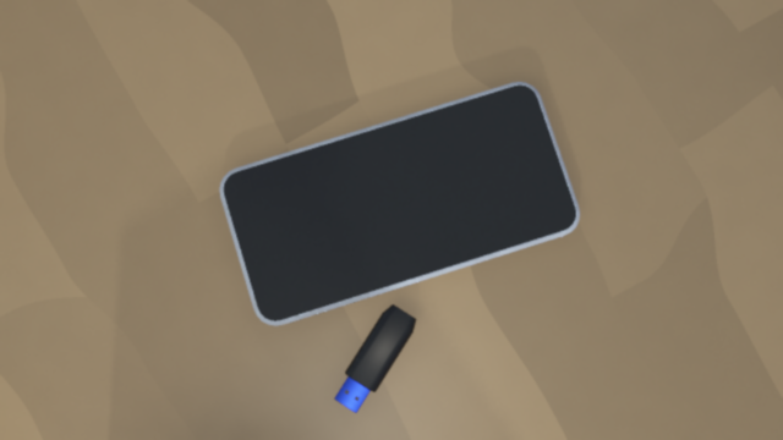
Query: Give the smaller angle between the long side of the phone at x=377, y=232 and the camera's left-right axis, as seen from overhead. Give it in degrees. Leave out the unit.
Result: 18
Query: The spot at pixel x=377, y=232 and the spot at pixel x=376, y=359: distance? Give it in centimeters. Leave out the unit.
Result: 6
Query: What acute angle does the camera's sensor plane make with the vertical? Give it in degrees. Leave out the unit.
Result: 84
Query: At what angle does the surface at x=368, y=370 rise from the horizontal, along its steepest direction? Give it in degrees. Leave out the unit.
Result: 0
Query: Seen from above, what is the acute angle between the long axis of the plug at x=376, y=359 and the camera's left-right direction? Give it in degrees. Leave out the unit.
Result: 58
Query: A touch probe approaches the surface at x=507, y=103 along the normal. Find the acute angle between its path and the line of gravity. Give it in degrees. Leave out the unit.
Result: 0
